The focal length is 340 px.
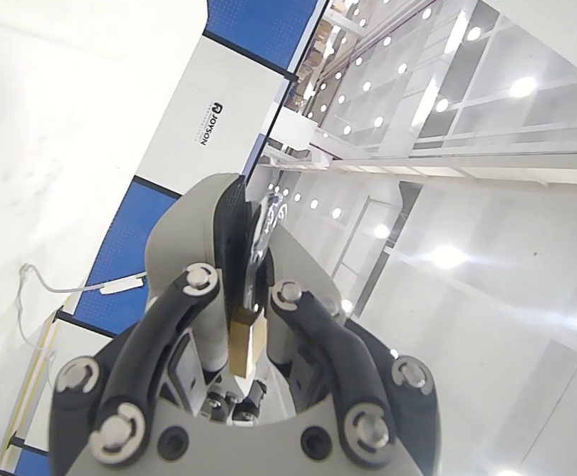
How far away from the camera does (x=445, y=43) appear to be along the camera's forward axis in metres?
6.603

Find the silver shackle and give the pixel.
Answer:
(266,225)

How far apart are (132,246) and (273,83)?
208.9 cm

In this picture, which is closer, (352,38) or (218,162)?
(218,162)

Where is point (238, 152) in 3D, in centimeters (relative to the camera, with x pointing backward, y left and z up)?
(-312.7, 46.2, 80.6)

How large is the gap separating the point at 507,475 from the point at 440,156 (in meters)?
5.096

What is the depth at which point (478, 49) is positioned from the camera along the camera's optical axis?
646.1 centimetres

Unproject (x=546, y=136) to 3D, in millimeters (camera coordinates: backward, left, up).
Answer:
(-5414, -4014, 1575)

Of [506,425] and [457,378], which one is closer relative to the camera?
[506,425]

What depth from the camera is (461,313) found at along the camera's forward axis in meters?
5.969

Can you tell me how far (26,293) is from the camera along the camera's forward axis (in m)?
0.360

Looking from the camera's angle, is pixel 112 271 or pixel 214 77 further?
pixel 112 271

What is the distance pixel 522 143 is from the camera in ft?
18.625

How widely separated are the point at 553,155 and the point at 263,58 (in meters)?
4.660

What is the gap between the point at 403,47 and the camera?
297.15 inches

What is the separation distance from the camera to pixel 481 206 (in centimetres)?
605.0

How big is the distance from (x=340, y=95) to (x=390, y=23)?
6.832 ft

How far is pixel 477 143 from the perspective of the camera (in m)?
6.276
